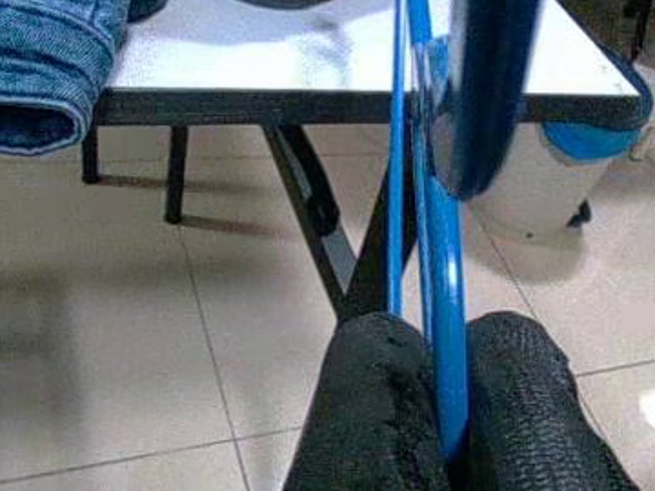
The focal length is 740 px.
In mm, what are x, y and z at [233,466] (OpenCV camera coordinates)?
(-117, 278, 917)

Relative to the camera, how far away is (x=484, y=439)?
0.06 metres

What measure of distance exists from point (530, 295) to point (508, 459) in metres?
1.24

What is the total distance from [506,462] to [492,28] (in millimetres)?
35

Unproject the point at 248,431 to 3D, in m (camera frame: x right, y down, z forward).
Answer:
(-0.102, 0.243, 0.952)

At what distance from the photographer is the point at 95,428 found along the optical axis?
91.9cm

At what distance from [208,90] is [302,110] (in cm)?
3.8

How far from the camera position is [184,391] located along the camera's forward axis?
973 millimetres

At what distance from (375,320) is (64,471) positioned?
2.937 feet

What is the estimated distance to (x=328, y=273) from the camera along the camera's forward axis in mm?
556

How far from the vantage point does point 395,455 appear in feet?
0.20

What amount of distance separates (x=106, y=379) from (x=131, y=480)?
0.473 feet

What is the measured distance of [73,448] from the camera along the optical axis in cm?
89.9

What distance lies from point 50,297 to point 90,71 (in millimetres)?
851

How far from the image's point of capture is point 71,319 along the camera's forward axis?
1.02m

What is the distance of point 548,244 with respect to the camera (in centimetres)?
134.9

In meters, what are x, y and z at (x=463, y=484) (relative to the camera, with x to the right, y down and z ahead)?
(0.012, 0.022, 0.065)

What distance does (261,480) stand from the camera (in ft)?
2.99
